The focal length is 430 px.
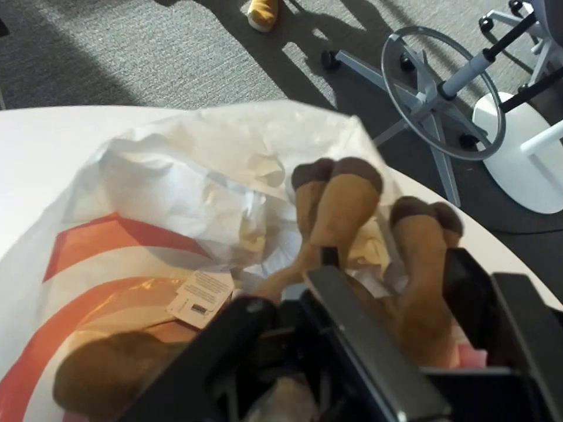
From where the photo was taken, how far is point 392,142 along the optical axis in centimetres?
150.9

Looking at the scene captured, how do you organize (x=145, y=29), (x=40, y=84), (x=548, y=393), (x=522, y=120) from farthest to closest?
(x=522, y=120) > (x=145, y=29) > (x=40, y=84) > (x=548, y=393)

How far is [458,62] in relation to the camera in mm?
1807

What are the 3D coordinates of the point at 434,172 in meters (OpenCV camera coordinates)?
(0.561, -0.143, 1.535)

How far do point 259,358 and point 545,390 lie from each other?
6.4 centimetres

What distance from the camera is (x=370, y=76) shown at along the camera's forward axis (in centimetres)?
142.7

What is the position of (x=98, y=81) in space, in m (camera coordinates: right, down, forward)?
(-0.482, -0.343, 1.185)

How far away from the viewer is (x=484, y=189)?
162.6 centimetres

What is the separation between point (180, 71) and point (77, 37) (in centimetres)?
27.2

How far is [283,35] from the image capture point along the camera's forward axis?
1504 millimetres

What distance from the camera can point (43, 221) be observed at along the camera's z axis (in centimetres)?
29.5

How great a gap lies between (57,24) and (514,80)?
1.90 m

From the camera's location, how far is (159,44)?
1.30 m

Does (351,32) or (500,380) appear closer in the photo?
(500,380)

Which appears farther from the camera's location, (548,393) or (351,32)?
(351,32)

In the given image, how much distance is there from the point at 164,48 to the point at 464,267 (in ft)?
4.33

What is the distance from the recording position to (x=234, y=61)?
138.2 centimetres
